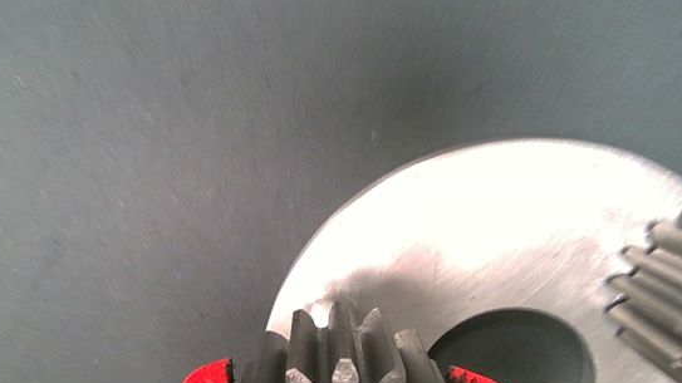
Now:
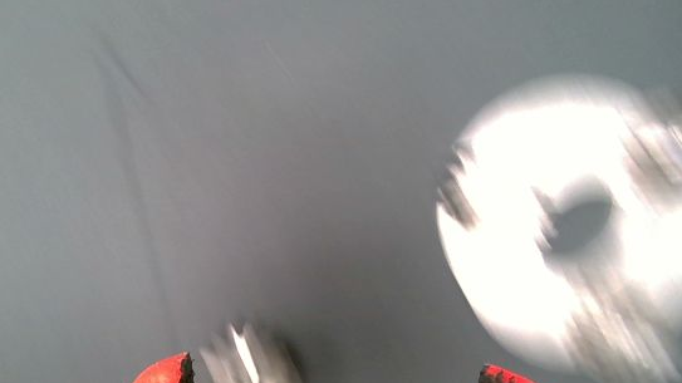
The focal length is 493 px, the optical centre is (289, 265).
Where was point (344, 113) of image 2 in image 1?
[69, 237]
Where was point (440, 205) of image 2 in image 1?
out of view
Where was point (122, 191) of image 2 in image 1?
out of view
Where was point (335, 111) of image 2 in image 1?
[53, 232]
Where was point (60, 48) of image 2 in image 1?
out of view
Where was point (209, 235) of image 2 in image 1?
out of view
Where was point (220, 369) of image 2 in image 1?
out of view
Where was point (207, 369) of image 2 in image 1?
out of view
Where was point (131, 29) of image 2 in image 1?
out of view
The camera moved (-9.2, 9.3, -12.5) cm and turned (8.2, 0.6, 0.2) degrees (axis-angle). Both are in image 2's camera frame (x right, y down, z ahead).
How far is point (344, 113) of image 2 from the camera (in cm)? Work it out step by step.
Match in image 1: (69, 237)
Lens distortion: small
Without the rotation = (69, 237) rotated by (-8.2, -0.6, -0.2) degrees = (62, 309)
Disparity in x = 62 − 344 = -282 px
Pixels from centre = 62 − 289 = -227 px
Depth = (focal length × move right − pixels from centre × move ahead) ÷ disparity = (493 × (-9.2) − (-227) × (-12.5)) ÷ (-282) = (-4535.6 − 2837.5) ÷ (-282) = -7373.1 ÷ (-282) = 26.1 cm
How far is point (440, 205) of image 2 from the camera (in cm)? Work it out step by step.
Match in image 1: out of view, so can't triangulate
Depth by eye ≈ 26.7 cm
